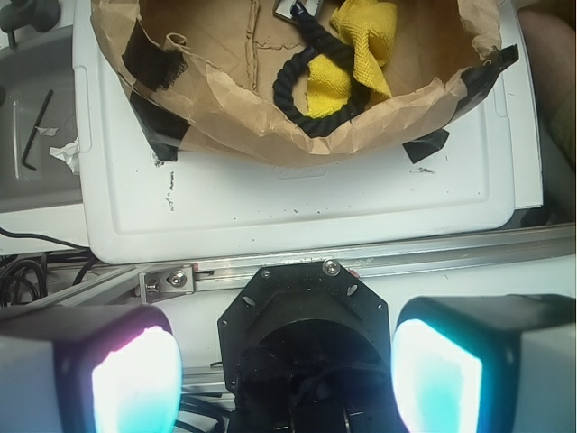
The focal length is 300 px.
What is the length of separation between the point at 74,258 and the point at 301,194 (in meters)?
0.23

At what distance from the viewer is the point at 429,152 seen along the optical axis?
252mm

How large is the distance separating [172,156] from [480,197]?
27.9cm

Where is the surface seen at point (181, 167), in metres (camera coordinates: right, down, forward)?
(-0.085, -0.049, 0.273)

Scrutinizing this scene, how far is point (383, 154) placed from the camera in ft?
0.86

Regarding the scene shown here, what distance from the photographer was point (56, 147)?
0.30m

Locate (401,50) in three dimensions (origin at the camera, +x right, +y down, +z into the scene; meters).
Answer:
(0.117, -0.155, 0.262)

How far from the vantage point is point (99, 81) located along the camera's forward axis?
277mm

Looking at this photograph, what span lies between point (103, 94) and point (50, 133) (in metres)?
0.09

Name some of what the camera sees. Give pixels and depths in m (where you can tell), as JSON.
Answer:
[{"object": "Allen key", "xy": [35, 127], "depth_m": 0.308}, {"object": "rope", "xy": [282, 90]}, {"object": "white board", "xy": [315, 198], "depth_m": 0.265}, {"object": "aluminium rail", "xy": [406, 256], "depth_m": 0.259}]

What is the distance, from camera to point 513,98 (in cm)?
25.6

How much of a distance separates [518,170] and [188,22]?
33.4 centimetres

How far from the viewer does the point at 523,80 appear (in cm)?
25.6

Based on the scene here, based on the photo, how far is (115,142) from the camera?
27.8 centimetres

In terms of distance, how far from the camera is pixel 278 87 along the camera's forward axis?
26.3cm
